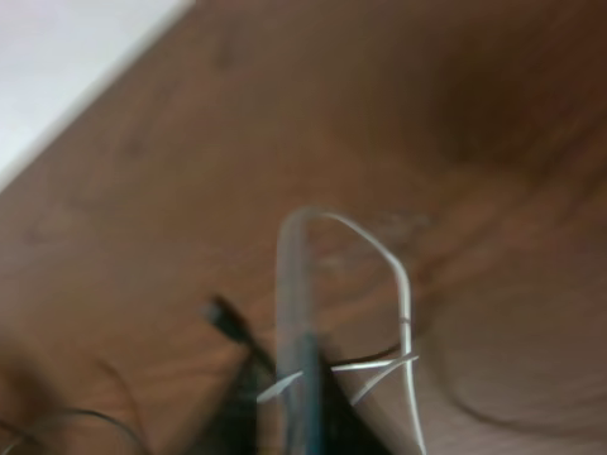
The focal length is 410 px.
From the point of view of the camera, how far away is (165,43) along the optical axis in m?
0.402

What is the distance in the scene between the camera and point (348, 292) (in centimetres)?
27.7

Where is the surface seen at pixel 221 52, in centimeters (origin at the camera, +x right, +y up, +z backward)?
(-7.4, 15.8, -36.3)

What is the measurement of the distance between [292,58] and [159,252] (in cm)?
20.2

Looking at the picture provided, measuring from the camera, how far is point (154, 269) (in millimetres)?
363

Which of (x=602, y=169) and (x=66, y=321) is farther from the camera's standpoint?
(x=66, y=321)

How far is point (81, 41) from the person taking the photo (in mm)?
401

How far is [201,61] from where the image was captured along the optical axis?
37.3 centimetres

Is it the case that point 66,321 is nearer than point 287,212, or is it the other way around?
point 287,212

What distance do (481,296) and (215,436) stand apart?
216 mm

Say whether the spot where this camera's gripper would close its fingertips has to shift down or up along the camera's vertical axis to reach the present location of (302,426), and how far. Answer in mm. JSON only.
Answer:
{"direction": "down", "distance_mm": 101}

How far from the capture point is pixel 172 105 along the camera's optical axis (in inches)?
15.10

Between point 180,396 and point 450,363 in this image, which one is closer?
point 450,363

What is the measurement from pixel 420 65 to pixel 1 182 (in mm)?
543

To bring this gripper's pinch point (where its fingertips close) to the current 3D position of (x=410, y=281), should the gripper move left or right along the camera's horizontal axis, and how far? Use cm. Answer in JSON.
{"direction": "right", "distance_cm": 7.3}

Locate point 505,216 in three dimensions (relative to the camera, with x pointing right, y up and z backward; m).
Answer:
(0.114, 0.006, -0.241)

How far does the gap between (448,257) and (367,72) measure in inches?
5.53

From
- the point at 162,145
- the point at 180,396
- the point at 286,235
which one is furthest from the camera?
the point at 162,145

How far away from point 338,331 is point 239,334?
0.081 m

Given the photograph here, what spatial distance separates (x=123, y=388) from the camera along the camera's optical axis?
0.361m

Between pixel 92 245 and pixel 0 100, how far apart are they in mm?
193

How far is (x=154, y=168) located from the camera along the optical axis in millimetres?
383

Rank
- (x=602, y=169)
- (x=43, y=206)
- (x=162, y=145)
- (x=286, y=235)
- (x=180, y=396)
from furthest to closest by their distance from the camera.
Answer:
1. (x=43, y=206)
2. (x=162, y=145)
3. (x=180, y=396)
4. (x=286, y=235)
5. (x=602, y=169)

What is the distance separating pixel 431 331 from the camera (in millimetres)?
250

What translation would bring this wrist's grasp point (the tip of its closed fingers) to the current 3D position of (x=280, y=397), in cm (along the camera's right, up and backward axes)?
(-1.0, -8.6, -19.6)

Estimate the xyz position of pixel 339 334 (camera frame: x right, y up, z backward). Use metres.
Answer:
(0.023, -0.071, -0.276)

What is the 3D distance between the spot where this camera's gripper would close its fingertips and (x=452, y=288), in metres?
0.180
